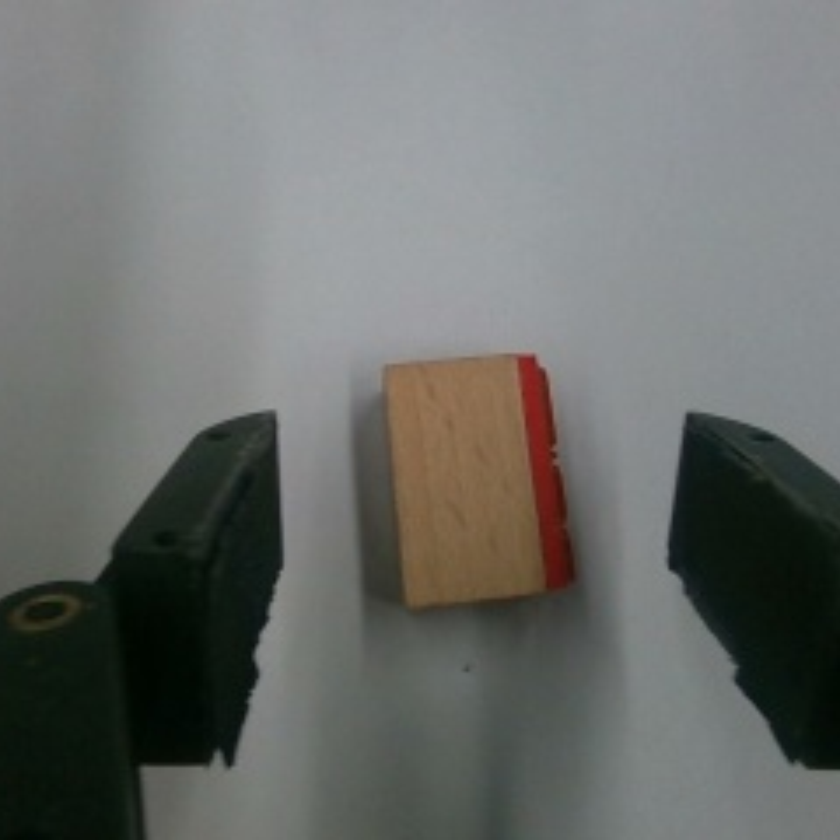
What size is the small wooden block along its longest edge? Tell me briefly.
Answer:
Around 3.5 cm, longest side.
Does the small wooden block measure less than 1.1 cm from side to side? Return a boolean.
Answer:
False
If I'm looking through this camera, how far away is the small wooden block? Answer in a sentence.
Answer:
It's about 11.2 cm away.
